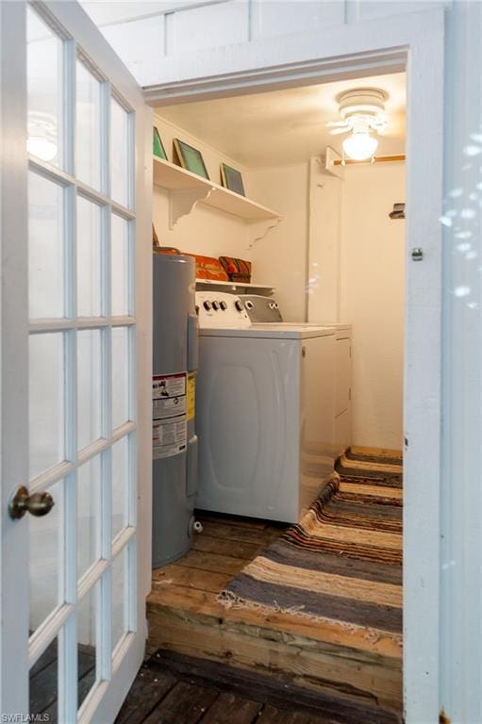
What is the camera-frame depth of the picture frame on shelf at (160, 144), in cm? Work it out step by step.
Edges: (154, 127), (164, 160)
Physical span across the view ≈ 16.7 cm
Span in pixels = √((164 − 154)² + (160 − 127)²) = 34 px
Focal length ≈ 540 px
Depth = focal length × physical span ÷ span in pixels = 540 × 16.7 ÷ 34 = 265.2 cm
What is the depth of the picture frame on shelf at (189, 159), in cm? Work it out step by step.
Edges: (174, 139), (209, 179)
Physical span across the view ≈ 30.5 cm
Span in pixels = √((209 − 174)² + (179 − 139)²) = 53 px
Depth = focal length × physical span ÷ span in pixels = 540 × 30.5 ÷ 53 = 310.8 cm
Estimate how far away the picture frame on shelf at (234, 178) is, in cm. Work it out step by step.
Edges: (222, 163), (245, 196)
Physical span across the view ≈ 27.3 cm
Span in pixels = √((245 − 222)² + (196 − 163)²) = 40 px
Depth = focal length × physical span ÷ span in pixels = 540 × 27.3 ÷ 40 = 368.6 cm
